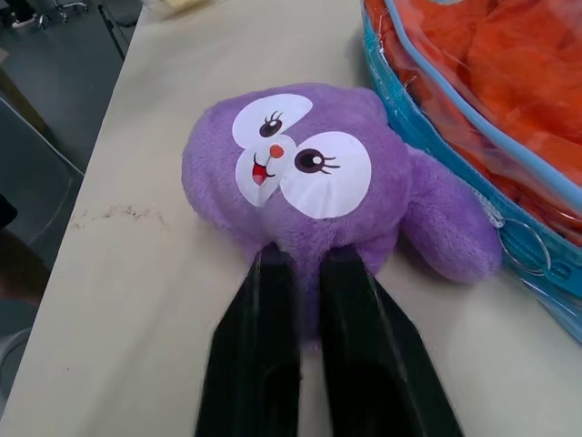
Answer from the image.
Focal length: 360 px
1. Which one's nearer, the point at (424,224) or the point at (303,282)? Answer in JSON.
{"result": "point at (303,282)"}
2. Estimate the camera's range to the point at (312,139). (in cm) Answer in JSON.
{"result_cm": 10.6}
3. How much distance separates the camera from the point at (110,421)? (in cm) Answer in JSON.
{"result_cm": 11.6}
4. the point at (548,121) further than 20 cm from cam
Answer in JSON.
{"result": false}
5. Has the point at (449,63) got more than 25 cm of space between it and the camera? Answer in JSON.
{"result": false}
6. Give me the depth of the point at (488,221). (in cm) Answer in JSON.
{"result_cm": 10.7}
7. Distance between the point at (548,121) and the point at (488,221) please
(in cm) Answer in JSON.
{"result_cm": 3.4}
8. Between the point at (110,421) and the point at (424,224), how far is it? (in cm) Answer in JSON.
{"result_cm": 11.9}
